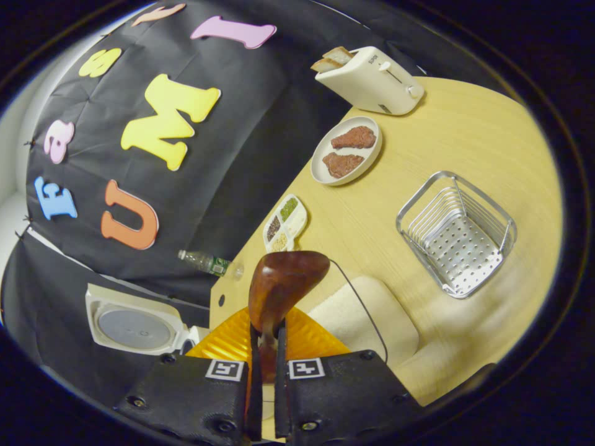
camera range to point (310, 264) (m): 0.08
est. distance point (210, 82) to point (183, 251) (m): 0.65
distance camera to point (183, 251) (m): 0.52
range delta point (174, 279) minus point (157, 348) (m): 0.50
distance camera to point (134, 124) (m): 0.45
